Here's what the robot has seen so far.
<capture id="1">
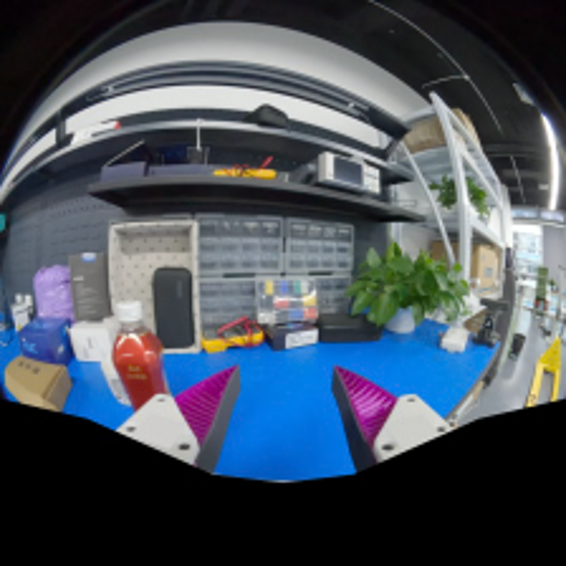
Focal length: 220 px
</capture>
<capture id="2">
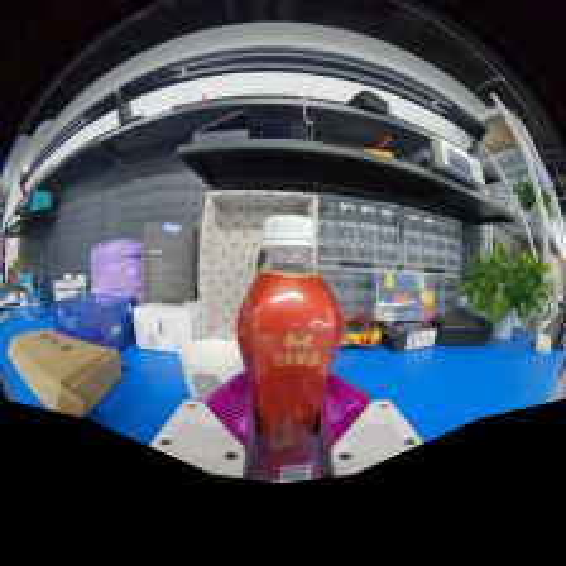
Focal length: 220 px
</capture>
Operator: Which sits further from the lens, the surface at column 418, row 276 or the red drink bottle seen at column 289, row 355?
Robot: the surface at column 418, row 276
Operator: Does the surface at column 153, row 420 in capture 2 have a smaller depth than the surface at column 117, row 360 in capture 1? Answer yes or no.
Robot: no
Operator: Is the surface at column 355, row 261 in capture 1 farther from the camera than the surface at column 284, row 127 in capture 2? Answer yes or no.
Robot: yes
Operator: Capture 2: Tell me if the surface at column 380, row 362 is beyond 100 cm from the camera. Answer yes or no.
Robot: no
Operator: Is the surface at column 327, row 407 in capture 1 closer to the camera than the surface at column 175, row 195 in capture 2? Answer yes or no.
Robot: yes
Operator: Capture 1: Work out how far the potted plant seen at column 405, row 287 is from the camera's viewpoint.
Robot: 58.0 cm
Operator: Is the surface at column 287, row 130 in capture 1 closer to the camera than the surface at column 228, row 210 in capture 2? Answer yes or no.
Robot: no
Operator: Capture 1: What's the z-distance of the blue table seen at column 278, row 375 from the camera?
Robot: 47.5 cm
